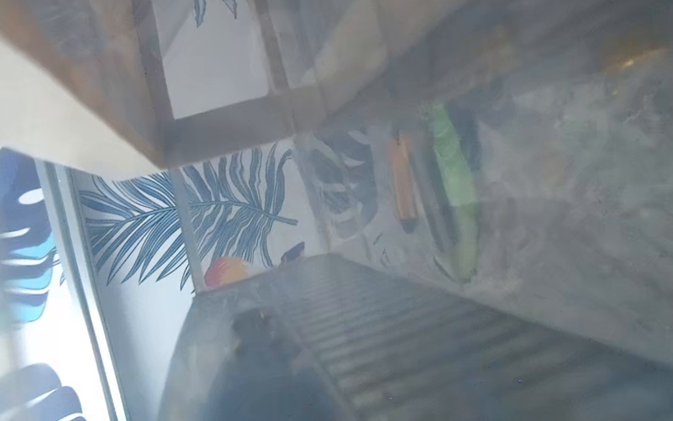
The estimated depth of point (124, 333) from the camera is 54.5 cm.
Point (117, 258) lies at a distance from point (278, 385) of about 50.9 cm.
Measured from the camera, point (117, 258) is 52.6 cm away.
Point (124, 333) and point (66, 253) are 11.8 cm apart.
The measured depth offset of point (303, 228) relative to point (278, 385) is 6.2 cm.
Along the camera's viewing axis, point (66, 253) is 50.6 cm out.
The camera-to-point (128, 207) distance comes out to 51.6 cm.
